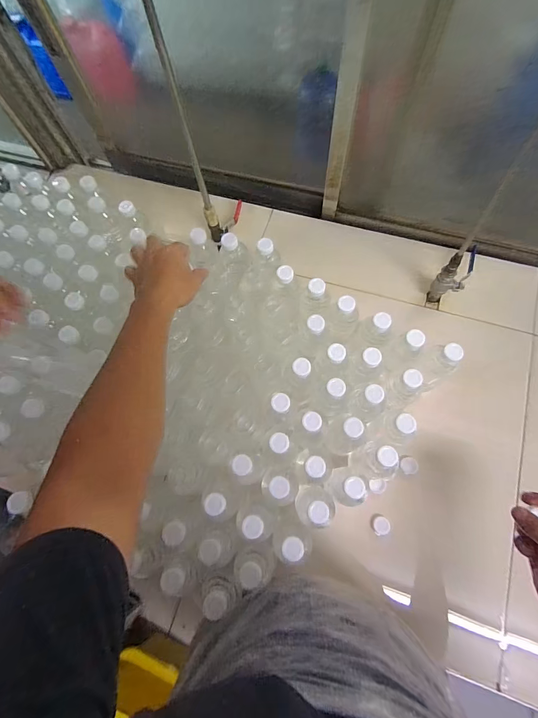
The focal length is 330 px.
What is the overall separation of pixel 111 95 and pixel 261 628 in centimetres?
284.6

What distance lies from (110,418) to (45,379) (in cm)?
24.9

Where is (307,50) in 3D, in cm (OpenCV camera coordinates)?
(19.2, -155.6, 168.1)

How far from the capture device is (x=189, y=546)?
1.477 ft

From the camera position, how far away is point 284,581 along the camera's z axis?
16.55 inches

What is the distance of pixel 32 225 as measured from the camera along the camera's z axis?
65.6cm

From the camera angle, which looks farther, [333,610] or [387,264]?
[387,264]

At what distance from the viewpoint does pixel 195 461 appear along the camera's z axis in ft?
1.617

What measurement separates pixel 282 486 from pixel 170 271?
321 mm

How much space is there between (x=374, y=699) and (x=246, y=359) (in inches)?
15.74

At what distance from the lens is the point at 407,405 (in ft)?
1.850

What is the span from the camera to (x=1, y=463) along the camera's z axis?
48.6cm

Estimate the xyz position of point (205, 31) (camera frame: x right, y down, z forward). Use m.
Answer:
(-0.351, -1.796, 1.830)

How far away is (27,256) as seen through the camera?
0.597 meters

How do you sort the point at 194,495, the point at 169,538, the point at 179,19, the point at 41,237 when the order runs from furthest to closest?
the point at 179,19, the point at 41,237, the point at 194,495, the point at 169,538

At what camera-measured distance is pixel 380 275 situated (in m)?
0.834

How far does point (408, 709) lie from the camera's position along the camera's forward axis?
0.263 metres

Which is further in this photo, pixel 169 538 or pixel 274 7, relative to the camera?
pixel 274 7

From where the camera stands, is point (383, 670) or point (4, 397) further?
point (4, 397)

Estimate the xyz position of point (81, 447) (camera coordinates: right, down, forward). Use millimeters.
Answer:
(-175, 82, 311)

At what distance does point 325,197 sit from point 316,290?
1.019ft

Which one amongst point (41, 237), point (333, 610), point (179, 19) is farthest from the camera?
point (179, 19)

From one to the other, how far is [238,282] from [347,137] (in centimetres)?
32.2
